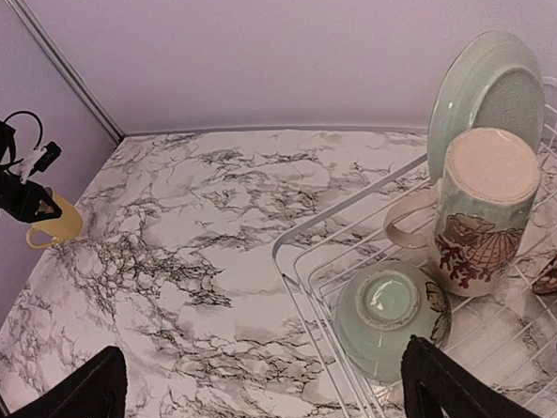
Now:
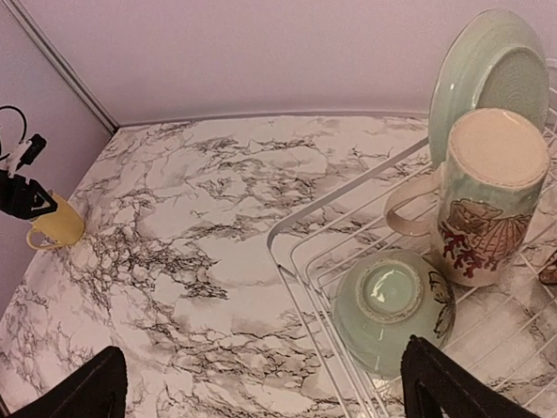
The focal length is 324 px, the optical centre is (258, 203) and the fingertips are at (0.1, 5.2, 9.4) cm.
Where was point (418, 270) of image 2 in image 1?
[415, 281]
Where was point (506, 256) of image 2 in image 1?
[500, 268]
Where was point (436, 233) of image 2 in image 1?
[433, 245]
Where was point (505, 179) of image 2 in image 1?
[498, 195]
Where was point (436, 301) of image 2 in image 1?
[432, 310]
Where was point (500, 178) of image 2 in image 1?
[493, 194]
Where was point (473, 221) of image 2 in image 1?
[468, 234]
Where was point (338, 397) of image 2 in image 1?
[339, 401]
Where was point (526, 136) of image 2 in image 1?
[518, 154]
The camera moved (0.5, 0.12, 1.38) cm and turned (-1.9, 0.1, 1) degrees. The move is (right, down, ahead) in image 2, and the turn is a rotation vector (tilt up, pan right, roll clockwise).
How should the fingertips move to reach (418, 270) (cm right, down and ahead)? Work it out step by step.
In image 1: (415, 281)
Lens distortion: too large to triangulate
Depth ≈ 23.3 cm
Right of the camera ≈ 12.7 cm
Down from the camera ≈ 5.4 cm
Offset = (right, down, depth) − fingertips = (12.7, 5.4, 23.3) − (0.1, 5.2, 9.4) = (12.6, 0.2, 13.9) cm
Would the fingertips close on that exact spot? no
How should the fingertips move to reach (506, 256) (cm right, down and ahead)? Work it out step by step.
In image 1: (500, 268)
Lens distortion: too large to triangulate
Depth ≈ 20.4 cm
Right of the camera ≈ 19.8 cm
Down from the camera ≈ 4.3 cm
Offset = (right, down, depth) − fingertips = (19.8, 4.3, 20.4) − (0.1, 5.2, 9.4) = (19.7, -0.9, 11.0) cm
Would the fingertips close on that exact spot? no
